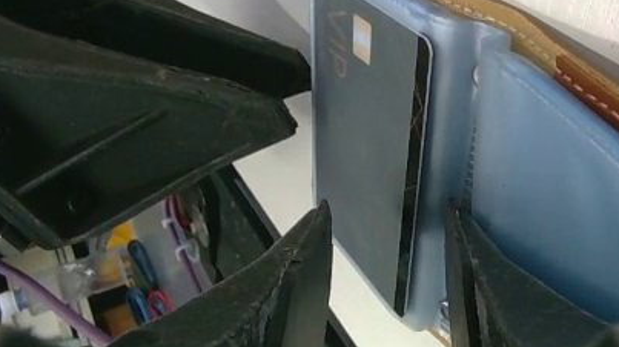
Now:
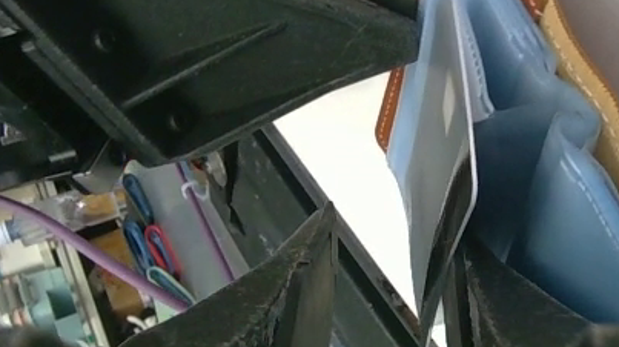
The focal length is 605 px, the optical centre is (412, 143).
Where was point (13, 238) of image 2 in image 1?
[21, 308]
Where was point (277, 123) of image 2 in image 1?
[248, 182]
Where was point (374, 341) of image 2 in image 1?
out of view
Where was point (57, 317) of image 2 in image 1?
out of view
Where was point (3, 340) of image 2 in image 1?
on the gripper
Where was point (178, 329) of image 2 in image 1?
on the gripper
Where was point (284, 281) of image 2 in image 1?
on the gripper
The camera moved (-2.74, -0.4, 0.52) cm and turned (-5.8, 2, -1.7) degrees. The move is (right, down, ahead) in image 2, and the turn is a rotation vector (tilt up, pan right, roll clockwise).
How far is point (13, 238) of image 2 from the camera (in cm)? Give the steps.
Match in image 1: (21, 308)
Lens distortion: too large to triangulate
Estimated depth ≈ 82.4 cm
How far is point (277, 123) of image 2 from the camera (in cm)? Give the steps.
Match in image 1: (248, 182)
Lens distortion: small
With the camera's turn undone = (248, 182) rotated by (5.8, -2, 1.7) degrees = (225, 116)
Parallax in x = 225 − 277 = -52 px
Pixels from centre = 225 − 412 = -187 px
Depth = (focal length × move right − pixels from centre × move ahead) / parallax = (605 × (-2.74) − (-187) × 0.52) / (-52) = (-1657.7 − (-97.24)) / (-52) = -1560.46 / (-52) = 30.0 cm
